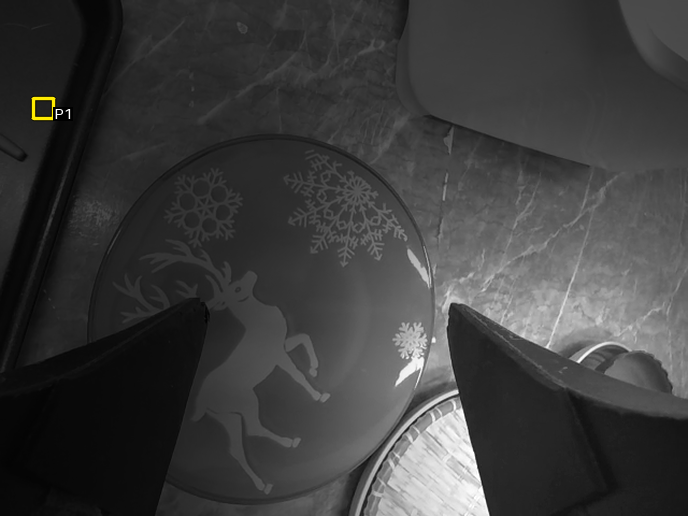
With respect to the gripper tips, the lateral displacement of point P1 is 0.140 meters left.
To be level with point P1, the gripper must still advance 0.101 meters.
